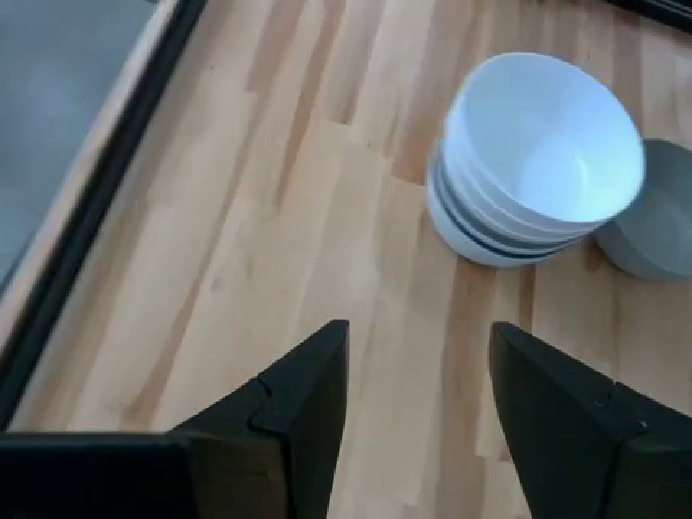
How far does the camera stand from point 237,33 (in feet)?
1.693

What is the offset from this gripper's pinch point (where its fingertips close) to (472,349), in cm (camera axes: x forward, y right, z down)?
(32.6, 10.1, 6.6)

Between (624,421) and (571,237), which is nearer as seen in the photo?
(624,421)

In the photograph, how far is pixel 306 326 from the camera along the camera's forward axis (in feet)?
1.380

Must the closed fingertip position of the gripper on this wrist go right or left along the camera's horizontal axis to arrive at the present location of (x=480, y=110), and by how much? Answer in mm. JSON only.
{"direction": "right", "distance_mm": 86}

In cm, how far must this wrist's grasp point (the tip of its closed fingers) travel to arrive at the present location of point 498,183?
24.3

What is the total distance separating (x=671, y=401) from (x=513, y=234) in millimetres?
274

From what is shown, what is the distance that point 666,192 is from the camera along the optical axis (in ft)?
1.691

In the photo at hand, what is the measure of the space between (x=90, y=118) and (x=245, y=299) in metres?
1.267

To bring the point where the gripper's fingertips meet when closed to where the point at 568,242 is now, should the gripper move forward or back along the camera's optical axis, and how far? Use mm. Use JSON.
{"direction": "forward", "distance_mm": 257}

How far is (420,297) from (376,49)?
29.7 cm

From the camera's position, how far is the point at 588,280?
1.568 feet

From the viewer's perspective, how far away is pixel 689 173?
49.4 cm

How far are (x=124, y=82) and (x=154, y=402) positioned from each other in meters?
0.302

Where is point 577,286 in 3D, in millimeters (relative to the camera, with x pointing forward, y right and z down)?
(474, 245, 28)

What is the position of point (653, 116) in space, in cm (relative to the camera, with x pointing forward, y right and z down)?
(57.4, 40.2, -18.8)

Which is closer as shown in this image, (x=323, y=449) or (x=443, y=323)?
(x=323, y=449)

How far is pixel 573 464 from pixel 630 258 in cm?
46.6

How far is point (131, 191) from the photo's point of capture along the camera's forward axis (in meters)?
0.439

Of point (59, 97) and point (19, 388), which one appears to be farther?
point (59, 97)

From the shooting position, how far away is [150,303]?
16.08 inches

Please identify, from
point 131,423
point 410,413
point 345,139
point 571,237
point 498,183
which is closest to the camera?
point 498,183

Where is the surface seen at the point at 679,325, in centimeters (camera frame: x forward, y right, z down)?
(47.6, 36.4, 7.2)

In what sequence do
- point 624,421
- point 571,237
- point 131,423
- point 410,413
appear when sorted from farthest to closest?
1. point 410,413
2. point 131,423
3. point 571,237
4. point 624,421

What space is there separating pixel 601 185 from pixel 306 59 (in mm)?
336

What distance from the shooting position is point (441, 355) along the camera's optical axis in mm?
429

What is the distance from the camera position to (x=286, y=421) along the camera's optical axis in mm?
62
